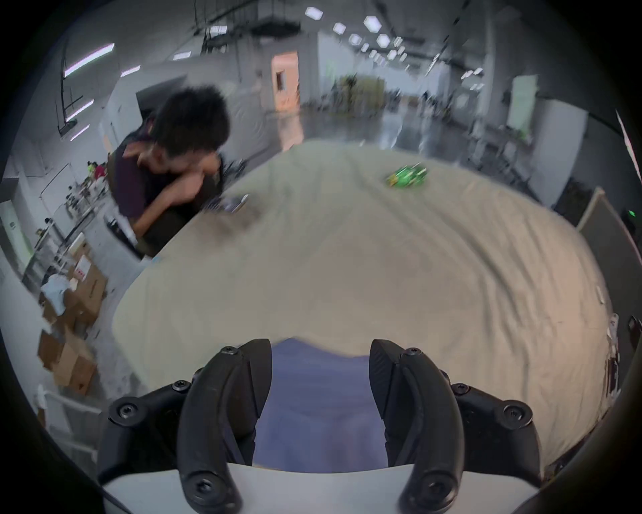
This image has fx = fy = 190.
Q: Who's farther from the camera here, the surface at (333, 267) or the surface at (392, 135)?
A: The surface at (392, 135)
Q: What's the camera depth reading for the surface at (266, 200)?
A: Approx. 53.8 centimeters
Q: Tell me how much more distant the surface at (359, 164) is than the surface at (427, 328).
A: Approx. 43.9 centimeters
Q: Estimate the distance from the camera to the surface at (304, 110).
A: Approx. 493.9 centimeters
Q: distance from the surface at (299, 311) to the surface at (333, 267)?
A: Approx. 10.9 centimeters
